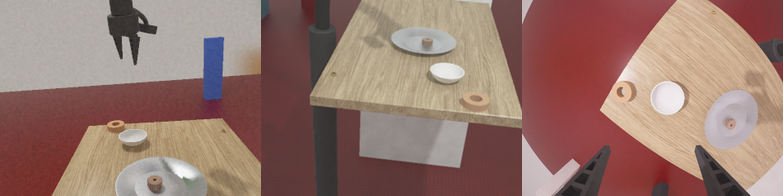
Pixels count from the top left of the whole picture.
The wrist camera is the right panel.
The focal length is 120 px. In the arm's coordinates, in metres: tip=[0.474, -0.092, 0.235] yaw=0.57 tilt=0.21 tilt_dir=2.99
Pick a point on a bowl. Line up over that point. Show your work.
Bowl: pixel (667, 98)
Spot straight below the gripper: (666, 93)
Offset right in the picture ≈ 0.001 m
Offset up in the picture ≈ -0.013 m
Picture right, in the arm's axes = (cos(yaw), sin(yaw)) = (cos(0.57), sin(0.57)) = (0.842, 0.540)
Picture up, in the arm's axes = (-sin(yaw), cos(yaw)) = (-0.540, 0.842)
Move = offset right × picture right + offset up × picture up = 0.001 × (0.842, 0.540) + (-0.013) × (-0.540, 0.842) = (0.008, -0.010) m
New position = tip + move = (0.474, -0.092) + (0.008, -0.010) = (0.482, -0.102) m
Length of the move = √(0.008² + (-0.010)²) = 0.013 m
Already lined up (within 0.02 m)? 0.013 < 0.02, so yes
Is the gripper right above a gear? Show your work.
Gear: pixel (730, 124)
Spot straight below the gripper: (666, 93)
Offset right in the picture ≈ 0.205 m
Offset up in the picture ≈ -0.086 m
Picture right, in the arm's axes = (cos(yaw), sin(yaw)) = (cos(0.57), sin(0.57)) = (0.842, 0.540)
Picture up, in the arm's axes = (-sin(yaw), cos(yaw)) = (-0.540, 0.842)
Move = offset right × picture right + offset up × picture up = 0.205 × (0.842, 0.540) + (-0.086) × (-0.540, 0.842) = (0.219, 0.038) m
New position = tip + move = (0.474, -0.092) + (0.219, 0.038) = (0.693, -0.054) m
Length of the move = √(0.219² + 0.038²) = 0.222 m
Lined up (within 0.02 m)? 0.222 ≥ 0.02, so no
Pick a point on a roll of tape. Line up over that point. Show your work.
Roll of tape: pixel (617, 93)
Spot straight below the gripper: (666, 93)
Offset right in the picture ≈ -0.149 m
Offset up in the picture ≈ -0.002 m
Picture right, in the arm's axes = (cos(yaw), sin(yaw)) = (cos(0.57), sin(0.57)) = (0.842, 0.540)
Picture up, in the arm's axes = (-sin(yaw), cos(yaw)) = (-0.540, 0.842)
Move = offset right × picture right + offset up × picture up = -0.149 × (0.842, 0.540) + (-0.002) × (-0.540, 0.842) = (-0.124, -0.082) m
New position = tip + move = (0.474, -0.092) + (-0.124, -0.082) = (0.350, -0.174) m
Length of the move = √((-0.124)² + (-0.082)²) = 0.149 m
Already lined up (within 0.02 m)? 0.149 ≥ 0.02, so no
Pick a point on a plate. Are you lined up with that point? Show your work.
Plate: pixel (734, 110)
Spot straight below the gripper: (666, 93)
Offset right in the picture ≈ 0.223 m
Offset up in the picture ≈ -0.047 m
Picture right, in the arm's axes = (cos(yaw), sin(yaw)) = (cos(0.57), sin(0.57)) = (0.842, 0.540)
Picture up, in the arm's axes = (-sin(yaw), cos(yaw)) = (-0.540, 0.842)
Move = offset right × picture right + offset up × picture up = 0.223 × (0.842, 0.540) + (-0.047) × (-0.540, 0.842) = (0.213, 0.081) m
New position = tip + move = (0.474, -0.092) + (0.213, 0.081) = (0.687, -0.011) m
Length of the move = √(0.213² + 0.081²) = 0.228 m
Lined up (within 0.02 m)? 0.228 ≥ 0.02, so no
